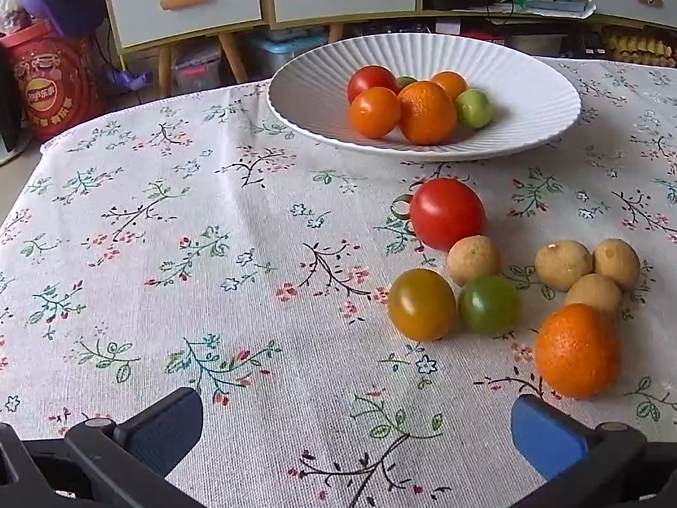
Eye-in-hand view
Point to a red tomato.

<446, 212>

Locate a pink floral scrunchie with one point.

I don't see a pink floral scrunchie.

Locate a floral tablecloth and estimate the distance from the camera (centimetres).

<178, 256>, 24.3 centimetres

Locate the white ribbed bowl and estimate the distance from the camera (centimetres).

<540, 100>, 29.4 centimetres

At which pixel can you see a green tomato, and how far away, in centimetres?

<490, 302>, 18.7 centimetres

